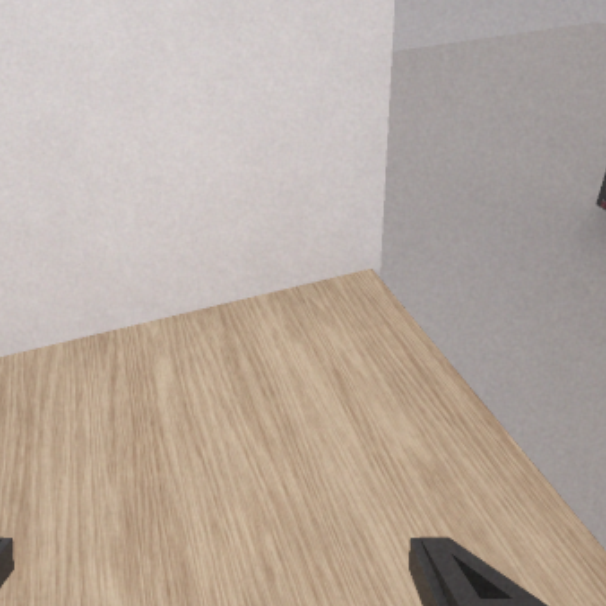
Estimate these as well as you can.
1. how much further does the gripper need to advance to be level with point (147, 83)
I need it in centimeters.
Looks like 40.4 cm.
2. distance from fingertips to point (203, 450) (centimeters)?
About 38.6 cm straight-line.
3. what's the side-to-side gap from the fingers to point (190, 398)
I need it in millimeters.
68 mm left or so.
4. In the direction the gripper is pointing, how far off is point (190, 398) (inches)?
16.1 in ahead.
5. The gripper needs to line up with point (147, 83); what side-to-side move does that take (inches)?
Maybe 3.8 in left.
